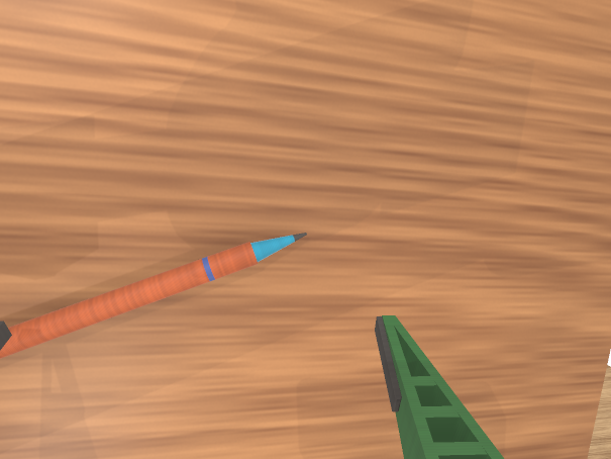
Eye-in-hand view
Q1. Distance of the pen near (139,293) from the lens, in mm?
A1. Its depth is about 112 millimeters.

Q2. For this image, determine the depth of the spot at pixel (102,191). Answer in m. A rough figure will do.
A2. Roughly 0.11 meters from the viewpoint.

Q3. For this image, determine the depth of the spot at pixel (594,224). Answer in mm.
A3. Maybe 155 millimeters.

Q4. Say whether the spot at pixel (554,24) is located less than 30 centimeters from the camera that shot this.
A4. Yep.

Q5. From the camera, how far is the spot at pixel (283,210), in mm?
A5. Approximately 125 millimeters.

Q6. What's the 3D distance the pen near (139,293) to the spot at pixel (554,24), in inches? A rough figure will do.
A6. roughly 6 inches

